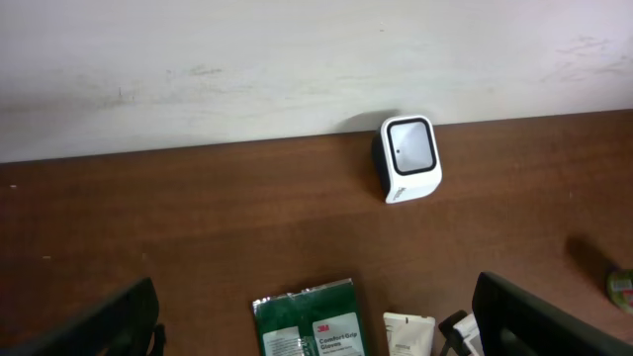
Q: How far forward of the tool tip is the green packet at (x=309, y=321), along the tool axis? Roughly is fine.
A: The green packet at (x=309, y=321) lies ahead of the gripper tips, along the gripper axis, by 24 centimetres.
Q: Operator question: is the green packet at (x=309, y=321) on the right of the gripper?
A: No.
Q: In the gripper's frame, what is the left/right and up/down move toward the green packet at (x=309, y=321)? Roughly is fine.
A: The alignment correction needed for the green packet at (x=309, y=321) in the gripper's own frame is 1 centimetre left and 29 centimetres down.
